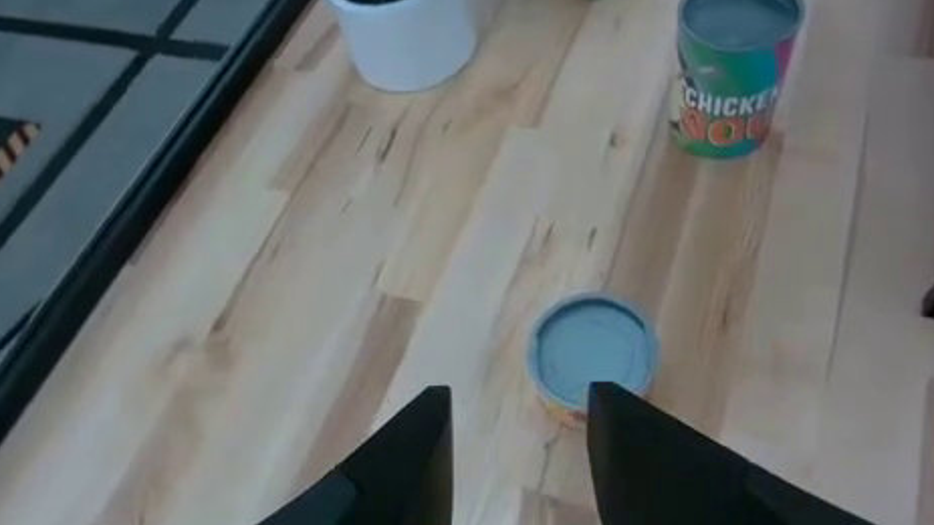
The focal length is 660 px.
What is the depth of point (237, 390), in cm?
39.4
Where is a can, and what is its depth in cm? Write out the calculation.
Position in the image: (741, 13)
Opposite edges: (680, 61), (784, 70)
Span in the image = √((784 − 680)² + (70 − 61)²) = 104 px
Real span ≈ 5.5 cm
Distance = focal length × real span / span in the image = 660 × 5.5 / 104 = 34.9 cm
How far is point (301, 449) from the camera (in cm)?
36.6
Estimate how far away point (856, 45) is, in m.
0.435
